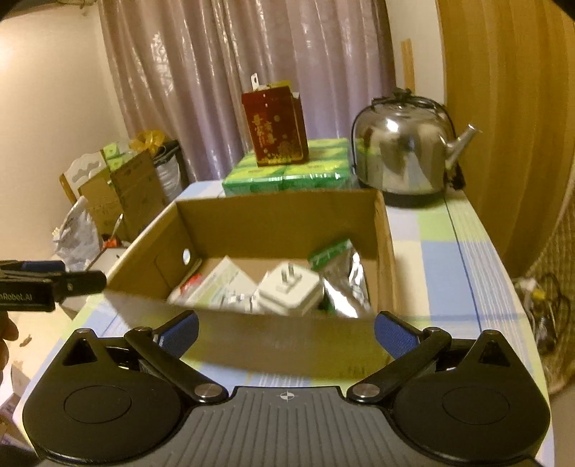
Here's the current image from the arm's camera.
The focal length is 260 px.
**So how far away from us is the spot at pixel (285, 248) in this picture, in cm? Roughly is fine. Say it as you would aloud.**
Forty-four centimetres.

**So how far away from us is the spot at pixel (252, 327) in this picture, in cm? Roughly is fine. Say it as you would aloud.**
Twenty-three centimetres.

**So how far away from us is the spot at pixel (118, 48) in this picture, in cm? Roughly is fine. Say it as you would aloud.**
One hundred twenty-three centimetres.

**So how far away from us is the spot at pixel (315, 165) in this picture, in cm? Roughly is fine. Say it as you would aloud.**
Fifty-three centimetres.

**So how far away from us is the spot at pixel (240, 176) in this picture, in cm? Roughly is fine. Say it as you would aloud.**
Fifty-five centimetres.

